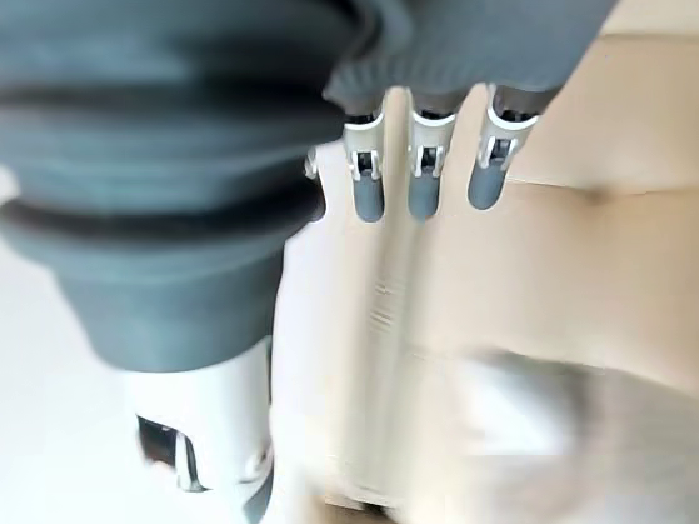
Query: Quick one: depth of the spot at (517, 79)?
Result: Estimated at 7.5 cm.
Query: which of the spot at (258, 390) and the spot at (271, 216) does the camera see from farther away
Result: My answer is the spot at (258, 390).
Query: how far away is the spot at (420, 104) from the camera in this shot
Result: 10.8 cm.
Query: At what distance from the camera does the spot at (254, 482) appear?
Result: I'd say 10.2 cm.
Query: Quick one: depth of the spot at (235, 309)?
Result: Depth: 6.9 cm.
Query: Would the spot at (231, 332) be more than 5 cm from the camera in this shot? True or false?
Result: True.
